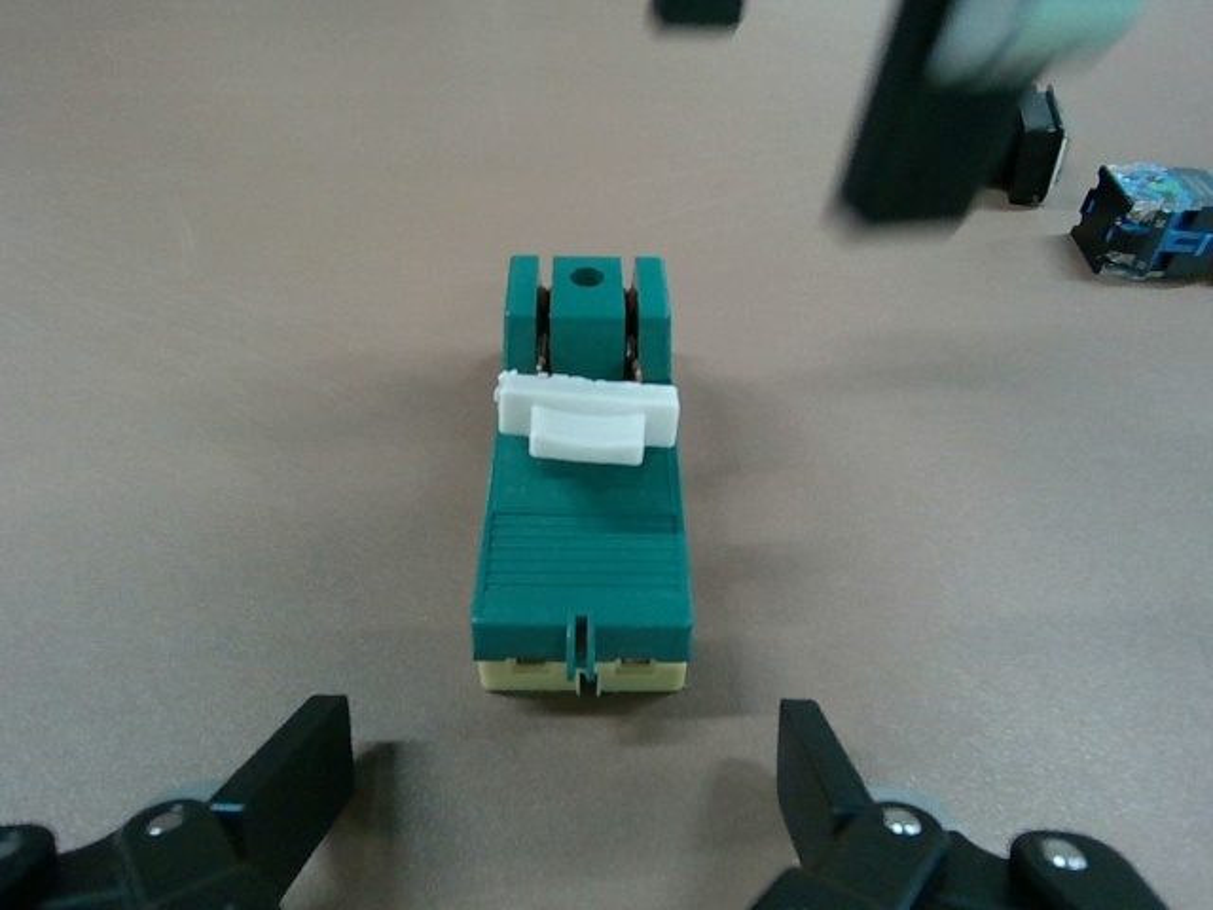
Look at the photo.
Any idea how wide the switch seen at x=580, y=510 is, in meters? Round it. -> Looks like 0.04m.
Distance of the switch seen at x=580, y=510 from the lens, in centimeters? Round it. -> Maybe 16cm.
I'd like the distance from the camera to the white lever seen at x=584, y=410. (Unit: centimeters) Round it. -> Roughly 15cm.
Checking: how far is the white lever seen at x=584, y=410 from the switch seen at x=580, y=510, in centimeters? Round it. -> About 2cm, straight-line.
